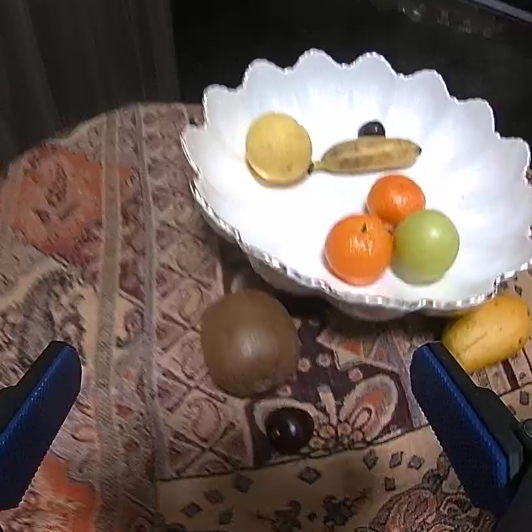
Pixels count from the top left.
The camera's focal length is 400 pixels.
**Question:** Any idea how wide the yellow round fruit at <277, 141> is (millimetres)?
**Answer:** Just about 53 millimetres.

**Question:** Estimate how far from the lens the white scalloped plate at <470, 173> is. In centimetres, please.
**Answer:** About 32.7 centimetres from the camera.

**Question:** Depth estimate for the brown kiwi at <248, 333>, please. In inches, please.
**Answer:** It's roughly 8.3 inches from the lens.

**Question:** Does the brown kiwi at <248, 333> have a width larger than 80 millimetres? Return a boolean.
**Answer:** False

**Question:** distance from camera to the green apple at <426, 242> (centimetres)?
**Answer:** Its depth is about 24.8 centimetres.

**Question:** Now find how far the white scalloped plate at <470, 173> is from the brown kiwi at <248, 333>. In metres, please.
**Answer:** I'd say 0.260 metres.

